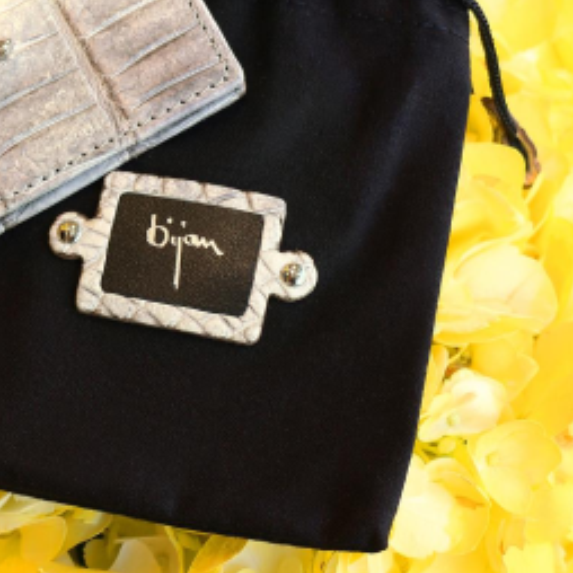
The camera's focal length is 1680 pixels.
The straight-line distance between pixel (x=362, y=407) and the drawstring cord on pouch at (x=495, y=82) is 3 inches.
Along the camera's viewing axis, the black satin drawstring pouch at (x=314, y=353) is 13 inches out.
The black inlay on buckle at (x=183, y=253) sits 14 inches from the camera.
Pixel (x=529, y=307) and the black inlay on buckle at (x=183, y=253) sit about 3 inches from each other.
Pixel (x=19, y=127) lies at a distance from the black satin drawstring pouch at (x=314, y=353) of about 3 inches.
